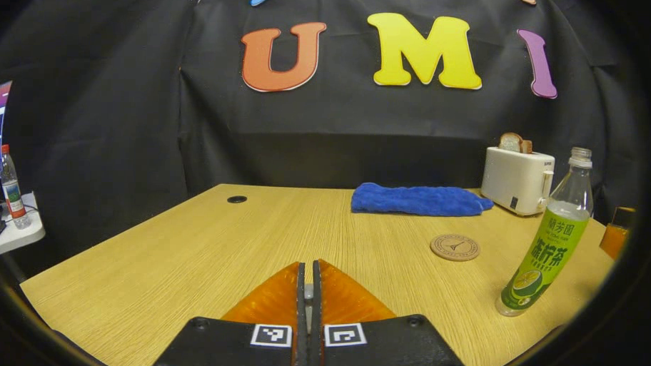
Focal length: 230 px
The spot at pixel column 133, row 184 — depth? Measure in m. Answer: Roughly 0.606 meters
The spot at pixel column 243, row 275 — depth? Measure in m. Answer: Roughly 0.273 meters
The spot at pixel column 338, row 45 — depth? Measure in m. Answer: Roughly 0.599 meters
